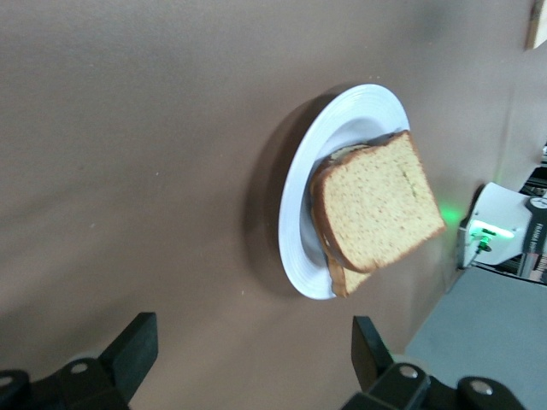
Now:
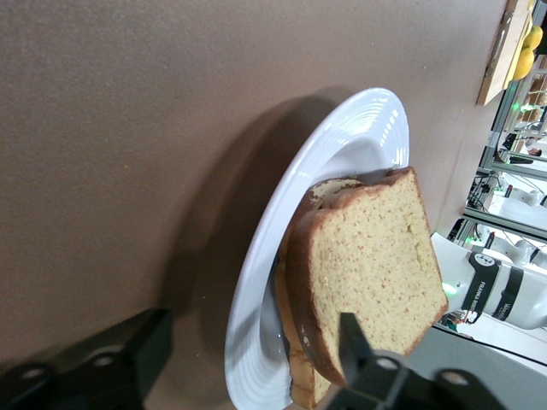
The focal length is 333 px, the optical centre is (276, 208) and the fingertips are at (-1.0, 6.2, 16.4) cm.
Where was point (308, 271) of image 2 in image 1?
[323, 202]
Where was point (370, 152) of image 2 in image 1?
[371, 124]
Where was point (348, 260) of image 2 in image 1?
[351, 195]
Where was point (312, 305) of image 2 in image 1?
[327, 221]
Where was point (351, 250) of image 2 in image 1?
[353, 189]
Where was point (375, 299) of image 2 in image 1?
[374, 219]
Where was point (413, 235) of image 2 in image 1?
[407, 178]
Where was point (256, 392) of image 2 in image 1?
[306, 280]
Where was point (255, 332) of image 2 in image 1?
[297, 240]
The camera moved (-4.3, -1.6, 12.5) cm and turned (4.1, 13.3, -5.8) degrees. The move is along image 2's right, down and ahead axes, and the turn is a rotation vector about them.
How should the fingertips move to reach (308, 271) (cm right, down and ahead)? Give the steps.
In image 1: (323, 202)
Lens distortion: small
With the camera's turn undone = (323, 202) rotated by (-4.1, -13.3, 5.8) degrees = (245, 227)
Shift in x = 245 - 308 = -63 px
Pixels from centre = 245 - 276 = -31 px
Depth = (focal length * move right - pixels from centre * move ahead) / shift = (333 * (-4.3) - (-31) * 12.5) / (-63) = (-1431.9 - (-387.5)) / (-63) = -1044.4 / (-63) = 16.6 cm
Right of the camera = (x - centre x) * depth / focal length = (308 - 276) * 16.6 / 333 = 1.6 cm
Down from the camera = (y - centre y) * depth / focal length = (271 - 208) * 16.6 / 333 = 3.1 cm
From the fingertips = (right, down, depth) - fingertips = (1.6, 3.1, 16.6) - (-1.0, 6.2, 16.4) = (2.6, -3.1, 0.2) cm
Between the fingers? no
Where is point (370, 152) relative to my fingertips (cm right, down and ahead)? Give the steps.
In image 1: (371, 124)
Lens distortion: small
With the camera's turn undone = (371, 124) rotated by (-4.1, -13.3, 5.8) degrees = (297, 157)
Shift in x = 297 - 370 = -73 px
Pixels from centre = 297 - 276 = 21 px
Depth = (focal length * move right - pixels from centre * move ahead) / shift = (333 * (-4.3) - 21 * 12.5) / (-73) = (-1431.9 - 262.5) / (-73) = -1694.4 / (-73) = 23.2 cm
Right of the camera = (x - centre x) * depth / focal length = (370 - 276) * 23.2 / 333 = 6.5 cm
Down from the camera = (y - centre y) * depth / focal length = (152 - 208) * 23.2 / 333 = -3.9 cm
From the fingertips = (right, down, depth) - fingertips = (6.5, -3.9, 23.2) - (-1.0, 6.2, 16.4) = (7.5, -10.1, 6.8) cm
Between the fingers? no
